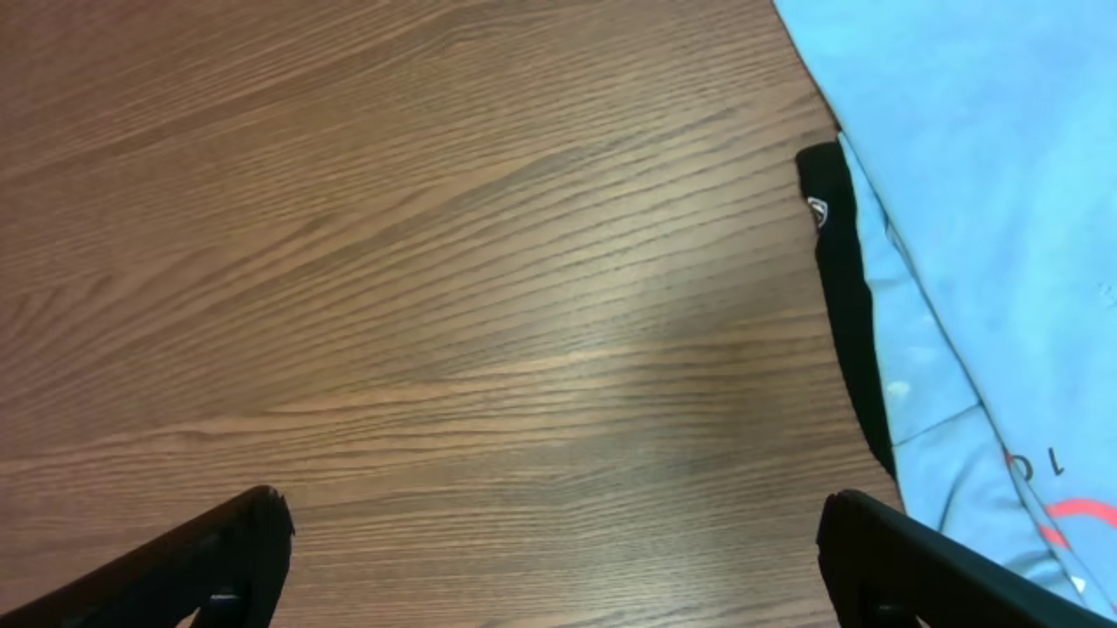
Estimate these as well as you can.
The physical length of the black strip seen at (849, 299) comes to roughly 0.175 m.
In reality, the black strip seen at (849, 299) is 0.021 m wide.
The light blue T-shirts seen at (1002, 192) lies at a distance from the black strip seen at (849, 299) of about 0.083 m.
